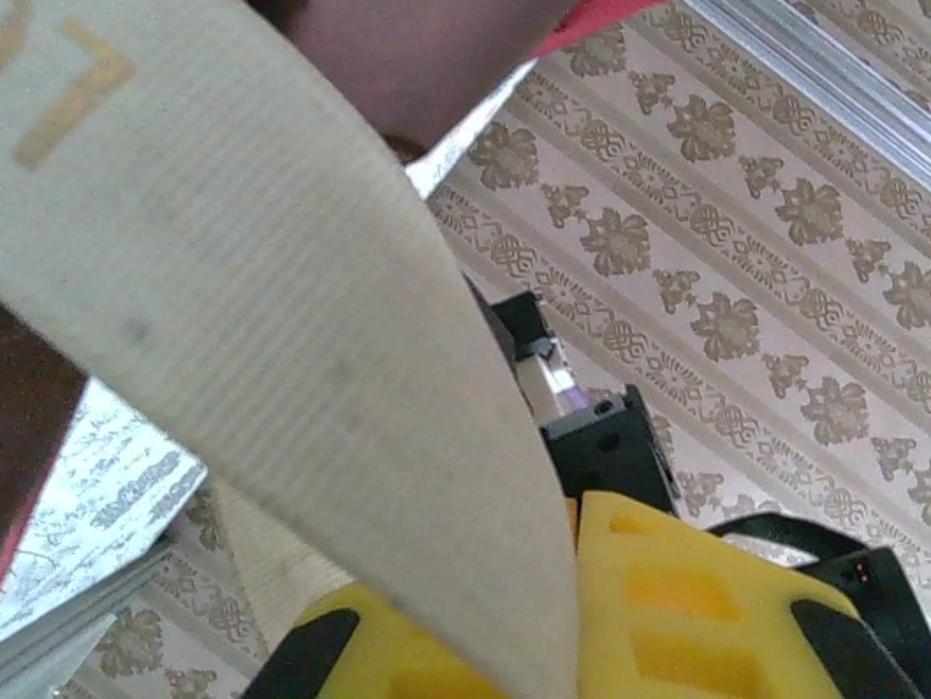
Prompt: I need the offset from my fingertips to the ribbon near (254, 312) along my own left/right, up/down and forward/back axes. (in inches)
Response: 0.9 in to the left, then 1.9 in up, then 1.1 in back.

